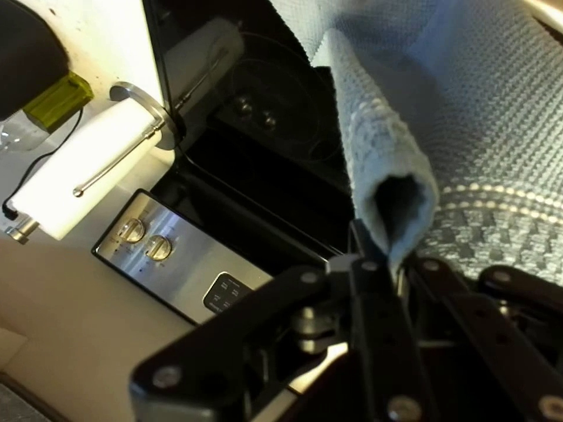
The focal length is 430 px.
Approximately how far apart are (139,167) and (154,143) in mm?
147

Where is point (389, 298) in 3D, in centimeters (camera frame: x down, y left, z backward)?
(2.1, -2.6, -10.3)

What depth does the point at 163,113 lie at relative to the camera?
84.3 cm

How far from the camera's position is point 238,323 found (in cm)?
10.2

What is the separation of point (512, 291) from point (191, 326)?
33.06 inches

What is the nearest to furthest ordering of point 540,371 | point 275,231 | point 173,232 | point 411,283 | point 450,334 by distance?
point 540,371 → point 450,334 → point 411,283 → point 173,232 → point 275,231

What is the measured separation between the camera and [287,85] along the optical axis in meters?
0.593

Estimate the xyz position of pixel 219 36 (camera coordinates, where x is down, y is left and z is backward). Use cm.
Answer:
(-23.8, 8.4, -59.1)

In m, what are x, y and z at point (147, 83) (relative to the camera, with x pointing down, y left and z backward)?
(-0.235, 0.245, -0.804)

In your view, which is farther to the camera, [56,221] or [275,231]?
[275,231]

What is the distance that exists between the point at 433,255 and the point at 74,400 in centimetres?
89.1

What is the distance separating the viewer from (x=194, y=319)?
0.837 meters

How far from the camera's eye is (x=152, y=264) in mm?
867

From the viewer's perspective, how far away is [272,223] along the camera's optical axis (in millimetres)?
949

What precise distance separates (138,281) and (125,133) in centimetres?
28.8

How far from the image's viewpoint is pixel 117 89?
33.86 inches

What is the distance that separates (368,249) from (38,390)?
3.011 ft

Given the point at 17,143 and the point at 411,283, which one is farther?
the point at 17,143

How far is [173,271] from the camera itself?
861 mm

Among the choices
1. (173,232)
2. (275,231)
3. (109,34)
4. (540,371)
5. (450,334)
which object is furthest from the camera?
(275,231)

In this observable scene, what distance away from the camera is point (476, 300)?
0.330 ft

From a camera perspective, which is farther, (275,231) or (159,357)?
(275,231)

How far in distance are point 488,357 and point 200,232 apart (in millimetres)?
823
